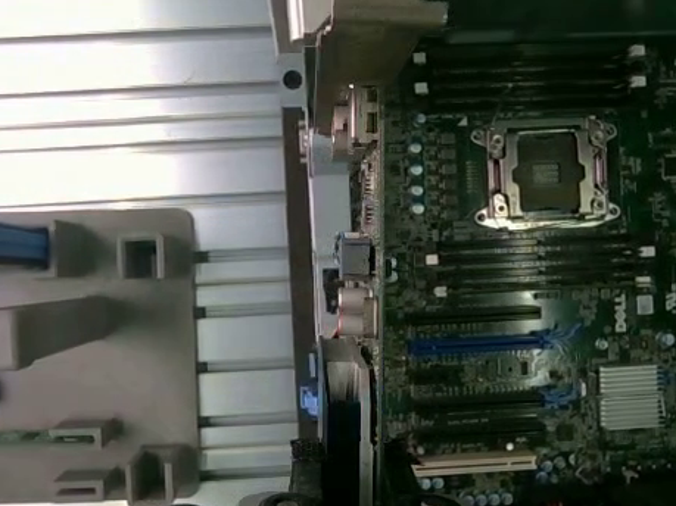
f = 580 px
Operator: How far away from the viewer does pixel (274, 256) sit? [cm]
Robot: 41.9 cm
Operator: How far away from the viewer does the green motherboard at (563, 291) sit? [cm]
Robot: 40.6 cm
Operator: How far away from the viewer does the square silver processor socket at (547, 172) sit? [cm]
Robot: 40.6 cm
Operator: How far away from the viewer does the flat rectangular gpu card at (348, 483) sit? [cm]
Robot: 13.4 cm
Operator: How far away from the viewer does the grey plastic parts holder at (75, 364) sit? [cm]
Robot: 40.4 cm
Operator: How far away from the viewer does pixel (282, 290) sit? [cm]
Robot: 41.9 cm
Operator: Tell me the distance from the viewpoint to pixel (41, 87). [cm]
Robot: 41.5 cm
